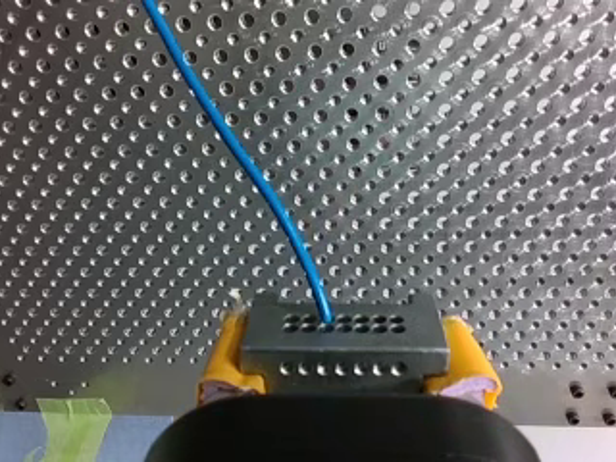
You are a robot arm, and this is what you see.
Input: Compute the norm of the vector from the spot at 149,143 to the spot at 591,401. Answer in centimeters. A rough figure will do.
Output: Around 40cm, point to point.
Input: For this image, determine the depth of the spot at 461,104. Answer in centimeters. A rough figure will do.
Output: It's about 36cm away.
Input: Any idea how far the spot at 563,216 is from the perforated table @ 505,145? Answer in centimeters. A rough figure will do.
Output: 7cm or so.
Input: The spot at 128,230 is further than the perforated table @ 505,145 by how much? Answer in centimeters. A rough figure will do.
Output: About 8cm.
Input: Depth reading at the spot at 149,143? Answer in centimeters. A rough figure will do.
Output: I'd say 41cm.
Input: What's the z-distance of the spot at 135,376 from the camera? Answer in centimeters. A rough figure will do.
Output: It's about 52cm away.
